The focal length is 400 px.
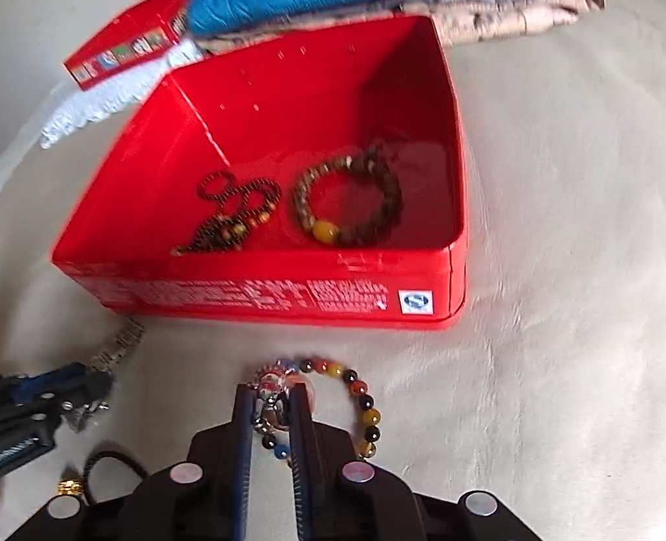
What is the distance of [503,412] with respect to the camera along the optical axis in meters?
0.169

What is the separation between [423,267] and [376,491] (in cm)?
9.9

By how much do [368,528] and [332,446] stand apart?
0.026 meters

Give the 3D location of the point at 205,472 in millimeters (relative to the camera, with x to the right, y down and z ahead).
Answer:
(-25, 42, 73)

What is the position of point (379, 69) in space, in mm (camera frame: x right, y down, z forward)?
(45, -171, 312)

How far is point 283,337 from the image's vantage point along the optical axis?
8.67 inches

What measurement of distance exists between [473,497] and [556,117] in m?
0.291

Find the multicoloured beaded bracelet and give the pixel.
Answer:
[361, 403]

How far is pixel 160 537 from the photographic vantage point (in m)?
0.052

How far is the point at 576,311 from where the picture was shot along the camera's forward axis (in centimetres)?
18.4

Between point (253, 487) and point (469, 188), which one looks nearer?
point (253, 487)

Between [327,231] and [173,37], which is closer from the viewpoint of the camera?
[327,231]

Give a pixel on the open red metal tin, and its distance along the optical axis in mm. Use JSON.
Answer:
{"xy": [270, 299], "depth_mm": 200}

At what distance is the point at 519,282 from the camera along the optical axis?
7.95 inches

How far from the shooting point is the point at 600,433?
149 millimetres

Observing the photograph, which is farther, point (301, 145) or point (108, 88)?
point (108, 88)

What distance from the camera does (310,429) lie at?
93 mm

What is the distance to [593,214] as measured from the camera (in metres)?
0.210
